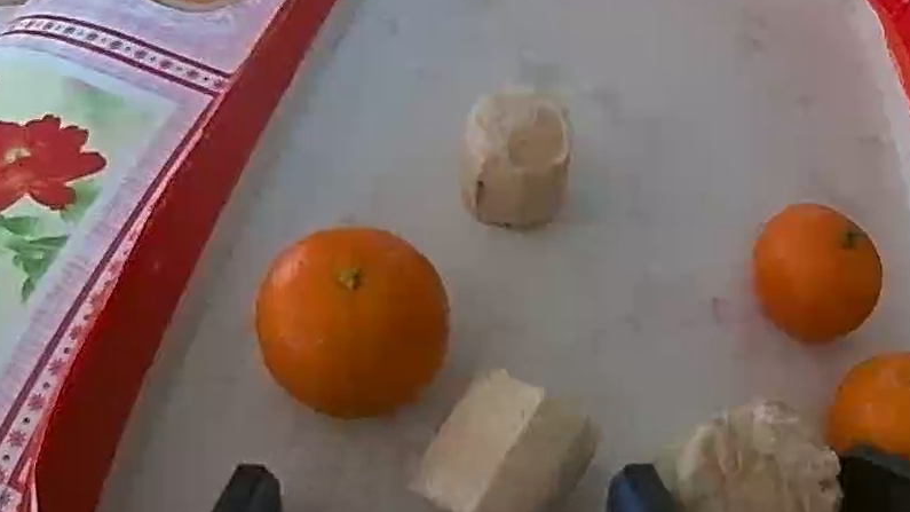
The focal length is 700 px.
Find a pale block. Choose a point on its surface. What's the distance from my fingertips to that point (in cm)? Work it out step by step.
Where the fingertips would meet: pixel (440, 479), depth ≈ 13.1 cm
Pale block: pixel (506, 473), depth ≈ 11.3 cm
Ahead = object depth − fingertip depth = 11.3 − 13.1 = -1.8 cm
Right of the fingertips ≈ 1.1 cm
Down from the fingertips ≈ -0.5 cm
Total distance = √(ahead² + right² + down²) = √((-1.8)² + 1.1² + (-0.5)²) = 2.2 cm
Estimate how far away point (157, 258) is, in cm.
13.2
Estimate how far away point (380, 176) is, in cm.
17.2
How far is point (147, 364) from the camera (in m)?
0.132
